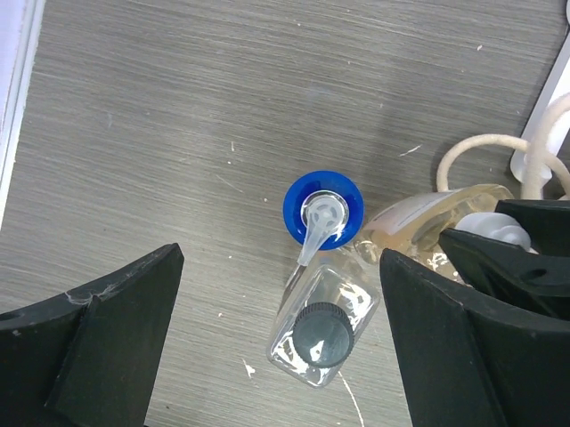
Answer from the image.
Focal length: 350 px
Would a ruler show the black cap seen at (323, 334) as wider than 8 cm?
no

